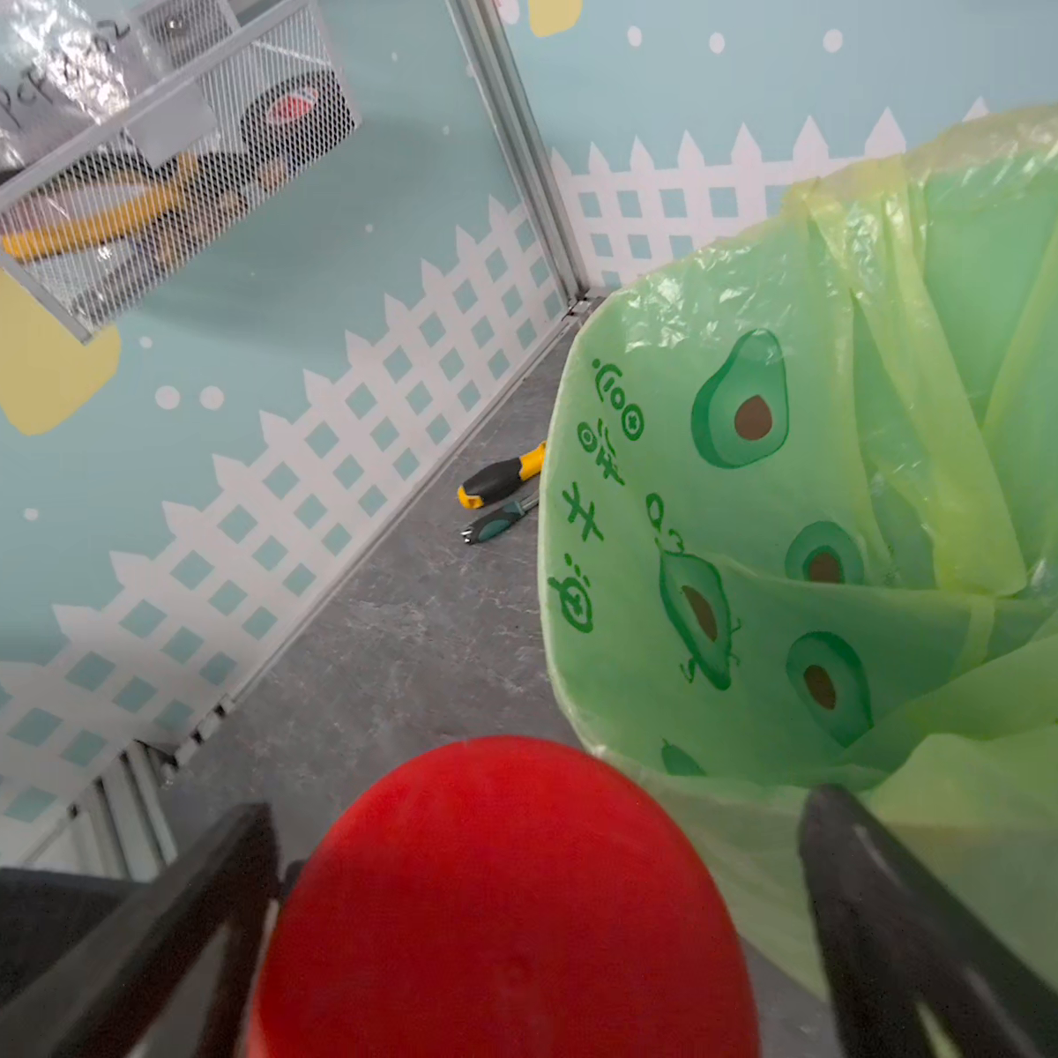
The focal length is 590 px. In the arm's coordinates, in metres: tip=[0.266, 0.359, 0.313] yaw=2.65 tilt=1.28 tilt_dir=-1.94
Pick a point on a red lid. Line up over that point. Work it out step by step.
Red lid: pixel (498, 918)
Spot straight below the gripper: (529, 850)
Offset right in the picture ≈ -0.001 m
Offset up in the picture ≈ -0.011 m
Picture right, in the arm's axes = (cos(yaw), sin(yaw)) = (cos(2.65), sin(2.65)) = (-0.882, 0.472)
Picture up, in the arm's axes = (-sin(yaw), cos(yaw)) = (-0.472, -0.882)
Move = offset right × picture right + offset up × picture up = -0.001 × (-0.882, 0.472) + (-0.011) × (-0.472, -0.882) = (0.006, 0.009) m
Goal = tip + move = (0.266, 0.359) + (0.006, 0.009) = (0.272, 0.368) m
Distance to move = √(0.006² + 0.009²) = 0.011 m
Lined up before moving (within 0.02 m)? 0.011 < 0.02, so yes
